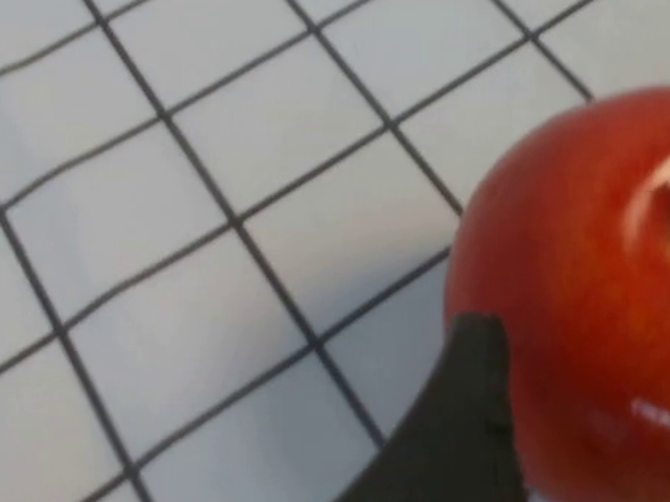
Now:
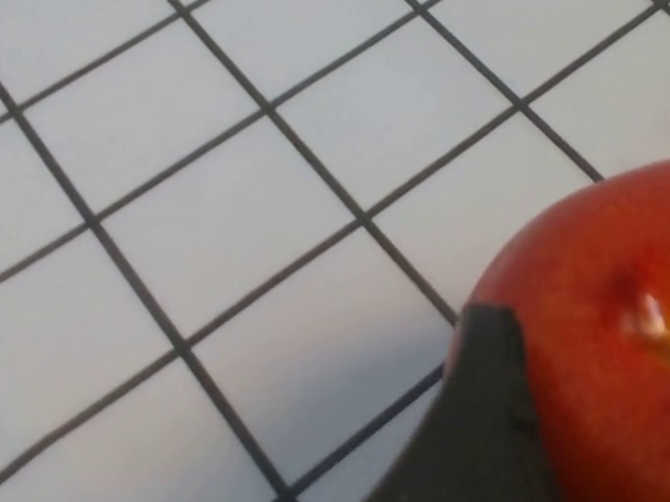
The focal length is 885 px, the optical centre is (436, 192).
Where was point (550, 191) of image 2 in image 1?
[550, 109]
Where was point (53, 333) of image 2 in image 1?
[130, 203]
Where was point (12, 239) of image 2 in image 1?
[97, 127]
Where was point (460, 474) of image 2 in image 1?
on the gripper
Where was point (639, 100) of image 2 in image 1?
[634, 36]
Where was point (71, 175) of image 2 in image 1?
[147, 77]
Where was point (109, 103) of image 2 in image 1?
[180, 19]
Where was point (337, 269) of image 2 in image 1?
[366, 164]
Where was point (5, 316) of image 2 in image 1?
[91, 187]
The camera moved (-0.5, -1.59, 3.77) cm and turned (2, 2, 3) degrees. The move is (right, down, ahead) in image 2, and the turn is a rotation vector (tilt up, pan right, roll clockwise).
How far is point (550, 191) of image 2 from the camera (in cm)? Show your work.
In image 1: (550, 109)
Lens distortion: small
Without the rotation = (550, 109) rotated by (-2, -2, -3) degrees = (515, 135)
Parallax in y = 135 - 191 = -56 px
Pixels from centre = 135 - 192 = -57 px
Depth = (focal length · move down - pixels from centre · move ahead) / parallax = (885 · (-1.59) - (-57) · 3.77) / (-56) = (-1407.15 - (-214.89)) / (-56) = -1192.26 / (-56) = 21.3 cm
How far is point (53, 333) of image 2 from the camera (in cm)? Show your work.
In image 1: (130, 203)
Lens distortion: small
Without the rotation = (130, 203) rotated by (-2, -2, -3) degrees = (96, 251)
Parallax in y = 251 - 333 = -82 px
Pixels from centre = 251 - 192 = 59 px
Depth = (focal length · move down - pixels from centre · move ahead) / parallax = (885 · (-1.59) - 59 · 3.77) / (-82) = (-1407.15 - 222.43) / (-82) = -1629.58 / (-82) = 19.9 cm
